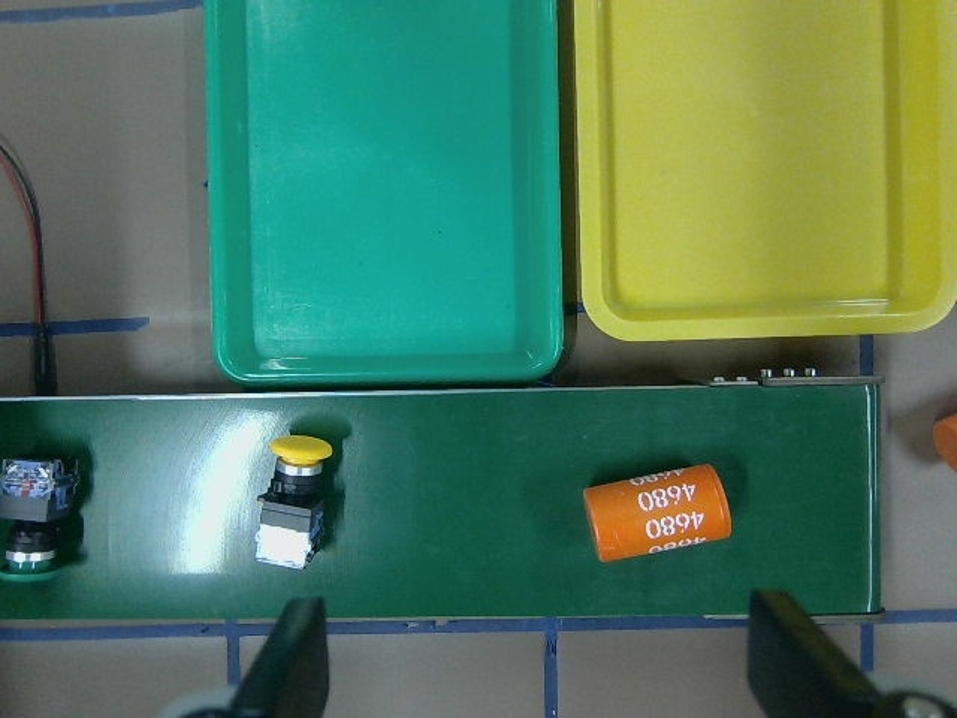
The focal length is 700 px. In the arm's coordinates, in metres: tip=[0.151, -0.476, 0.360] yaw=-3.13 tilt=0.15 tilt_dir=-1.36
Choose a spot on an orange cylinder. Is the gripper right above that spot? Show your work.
Orange cylinder: pixel (669, 509)
Going straight down, the gripper lands at: (516, 461)
Offset right in the image ≈ 0.094 m
Offset up in the image ≈ -0.029 m
Image right, in the arm's axes = (cos(yaw), sin(yaw)) = (cos(-3.13), sin(-3.13)) = (-1.000, -0.012)
Image up, in the arm's axes = (-sin(yaw), cos(yaw)) = (0.012, -1.000)
Move = offset right * image right + offset up * image up = 0.094 * (-1.000, -0.012) + (-0.029) * (0.012, -1.000) = (-0.094, 0.028) m
Goal = tip + move = (0.151, -0.476) + (-0.094, 0.028) = (0.057, -0.448) m
Length of the move = sqrt((-0.094)^2 + 0.028^2) = 0.098 m
Lined up (within 0.02 m)? 0.098 >= 0.02, so no
